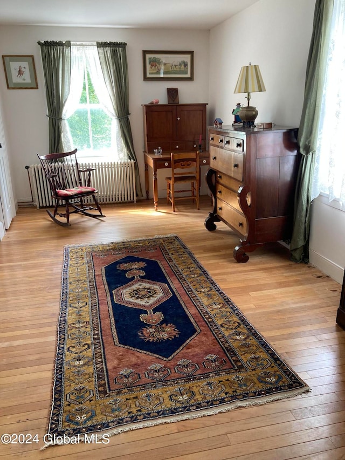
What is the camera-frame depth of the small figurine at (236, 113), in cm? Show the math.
Edge pixels: (237, 103), (238, 123)
True size parallel to the image plane: about 23.8 cm
Apparent size = sqrt((238 - 237)^2 + (123 - 103)^2) = 20 px
Focal length: about 370 px
Depth = focal length * true size / apparent size = 370 * 23.8 / 20 = 440.3 cm
